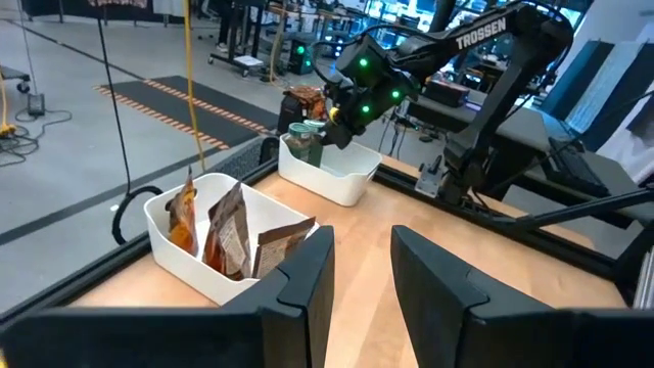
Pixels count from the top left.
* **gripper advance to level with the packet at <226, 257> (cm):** 22.1
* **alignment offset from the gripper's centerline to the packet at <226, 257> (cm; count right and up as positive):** -12.5, -14.1
